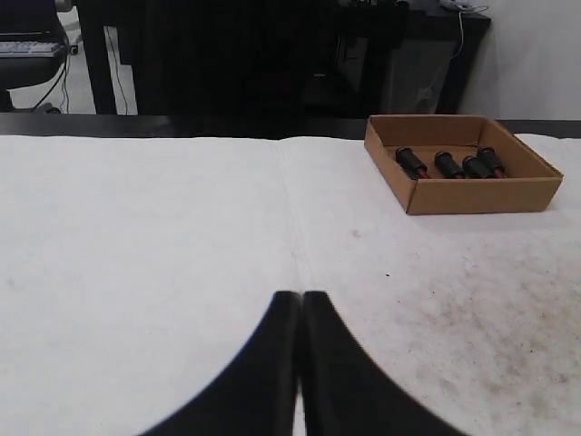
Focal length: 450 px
Find the distance between the box at pixel <471, 193> and the spot at pixel <194, 379>. [inches]
Answer: 12.0 inches
Looking at this photo, what's the depth of the box at pixel <471, 193> (inches)?
Answer: 17.1 inches
For this image, determine the depth of the spot at pixel <366, 319>. [inches]
Answer: 12.7 inches
Tell me the distance from the viewpoint to the spot at pixel <194, 379>. [inches]
Answer: 10.7 inches
Which one is closer up, the spot at pixel <179, 262> or the spot at pixel <4, 151>?
Answer: The spot at pixel <179, 262>
For this image, determine the depth of the spot at pixel <561, 351>. [inches]
Answer: 12.4 inches
Of the spot at pixel <379, 352> and the spot at pixel <441, 194>, which is a longer way from the camera?
Answer: The spot at pixel <441, 194>
need distance the spot at pixel <561, 351> to the spot at pixel <366, 319>
[inches]
Answer: 5.4 inches
